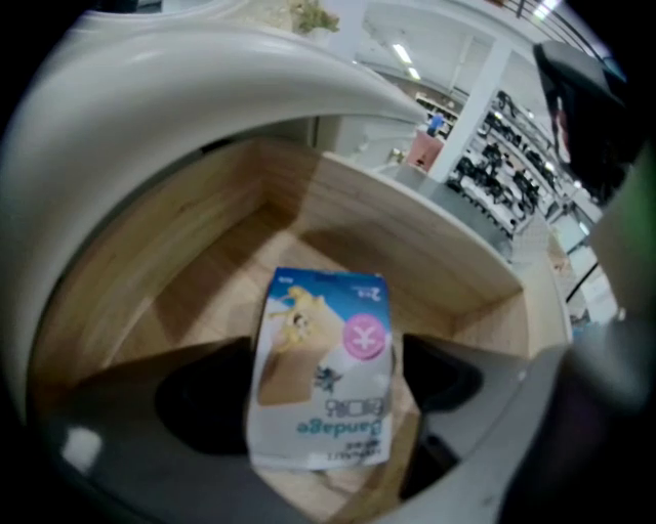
<question>Which is farther away in this picture, the open wooden drawer located at (206, 277) or the small blue-and-white bandage packet located at (323, 369)?
(A) the small blue-and-white bandage packet
(B) the open wooden drawer</question>
<answer>B</answer>
<question>Tell me how far into the scene point (197, 307) sits, measured from the camera.
(A) 10 centimeters
(B) 7 centimeters
(C) 21 centimeters
(D) 15 centimeters</question>
<answer>A</answer>
<question>in the picture how much farther away point (222, 245) is than point (374, 313)
(A) 6 centimeters
(B) 4 centimeters
(C) 10 centimeters
(D) 14 centimeters</question>
<answer>B</answer>
<question>Of the two, point (432, 307) and point (312, 273), which is closest to the camera?
(A) point (432, 307)
(B) point (312, 273)</question>
<answer>B</answer>
<question>Need depth of point (384, 343) from the camera.
(A) 3 centimeters
(B) 5 centimeters
(C) 15 centimeters
(D) 9 centimeters</question>
<answer>D</answer>
